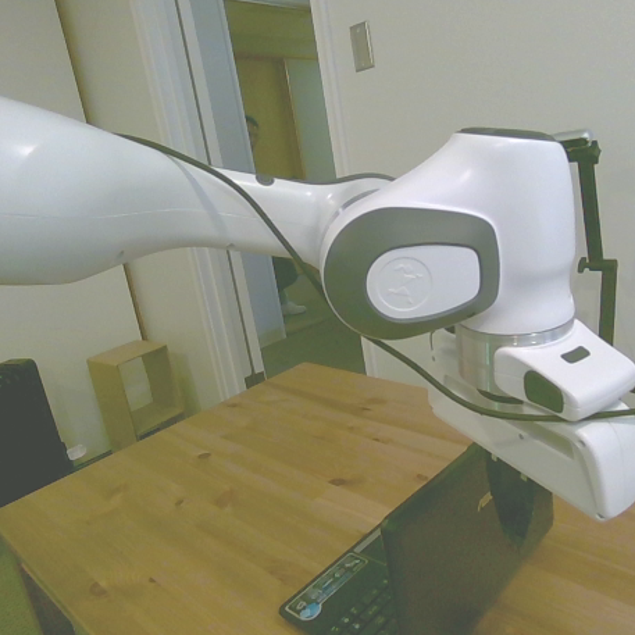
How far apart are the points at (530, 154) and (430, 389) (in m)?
0.246
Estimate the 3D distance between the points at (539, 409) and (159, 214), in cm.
28.9
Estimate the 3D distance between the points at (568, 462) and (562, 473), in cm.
1.4
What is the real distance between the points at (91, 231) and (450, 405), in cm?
31.0
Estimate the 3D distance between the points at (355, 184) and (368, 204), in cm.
9.8
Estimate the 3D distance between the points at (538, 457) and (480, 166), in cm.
21.4
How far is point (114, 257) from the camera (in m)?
0.342
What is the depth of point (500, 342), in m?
0.368
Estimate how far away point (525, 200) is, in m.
0.334
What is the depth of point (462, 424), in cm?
47.2
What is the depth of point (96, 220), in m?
0.313
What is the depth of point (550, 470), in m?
0.388
